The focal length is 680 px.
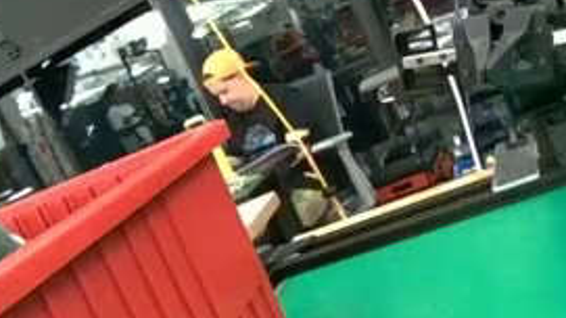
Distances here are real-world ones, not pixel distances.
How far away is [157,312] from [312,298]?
33.2cm

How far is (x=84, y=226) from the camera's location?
365mm

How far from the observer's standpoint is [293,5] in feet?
12.505

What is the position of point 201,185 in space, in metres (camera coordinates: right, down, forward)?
(-0.065, 0.022, 0.536)

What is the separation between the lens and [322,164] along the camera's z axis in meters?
3.062

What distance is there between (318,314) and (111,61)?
11.252 feet

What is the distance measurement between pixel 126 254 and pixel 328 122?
2.958 metres

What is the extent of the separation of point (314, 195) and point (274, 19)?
1.427 metres

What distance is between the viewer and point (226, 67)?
3.180m

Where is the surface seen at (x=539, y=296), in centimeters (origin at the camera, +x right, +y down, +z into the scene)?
(19.6, 10.5, 50.9)

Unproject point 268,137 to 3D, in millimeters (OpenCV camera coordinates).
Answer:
(-72, -94, 3240)

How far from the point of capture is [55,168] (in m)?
3.909

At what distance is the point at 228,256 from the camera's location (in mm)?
545

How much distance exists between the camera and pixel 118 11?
3.808m

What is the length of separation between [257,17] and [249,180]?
67.38 inches

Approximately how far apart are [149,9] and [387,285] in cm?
338.8

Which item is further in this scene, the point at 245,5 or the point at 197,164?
the point at 245,5

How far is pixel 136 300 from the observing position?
15.85 inches

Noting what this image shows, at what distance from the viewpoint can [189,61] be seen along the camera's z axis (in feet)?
12.566
